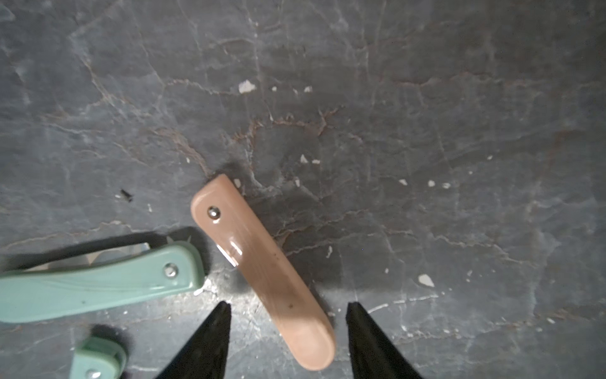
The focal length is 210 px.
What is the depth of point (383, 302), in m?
0.11
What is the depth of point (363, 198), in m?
0.10
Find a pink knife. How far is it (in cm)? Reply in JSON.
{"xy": [262, 269], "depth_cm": 9.9}
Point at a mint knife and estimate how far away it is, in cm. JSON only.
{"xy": [98, 285], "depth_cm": 9.3}
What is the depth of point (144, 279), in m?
0.09
